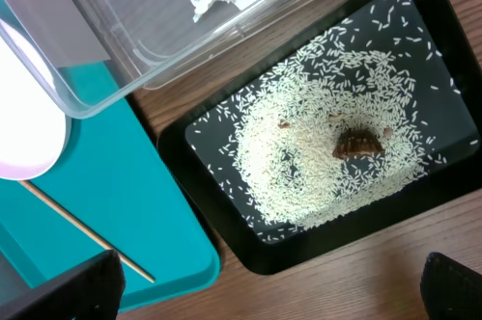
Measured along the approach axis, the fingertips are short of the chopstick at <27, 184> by 264 mm.
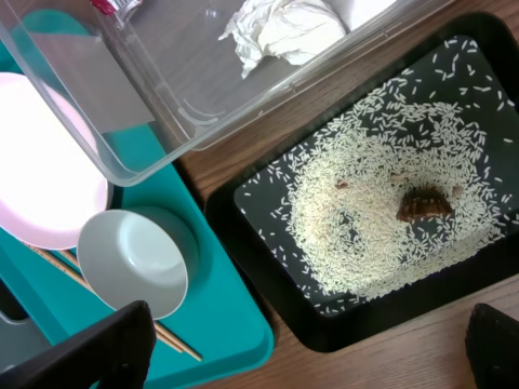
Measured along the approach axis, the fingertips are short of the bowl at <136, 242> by 250 mm.
